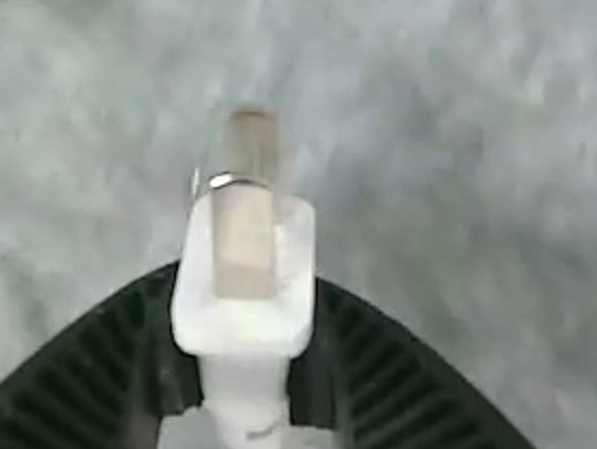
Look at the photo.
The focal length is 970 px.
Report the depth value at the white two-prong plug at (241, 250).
4.4 inches.
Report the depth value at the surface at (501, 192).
5.7 inches.
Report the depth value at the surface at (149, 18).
5.2 inches.
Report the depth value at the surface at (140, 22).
5.2 inches.
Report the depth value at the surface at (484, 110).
5.4 inches.
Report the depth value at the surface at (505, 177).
5.7 inches.
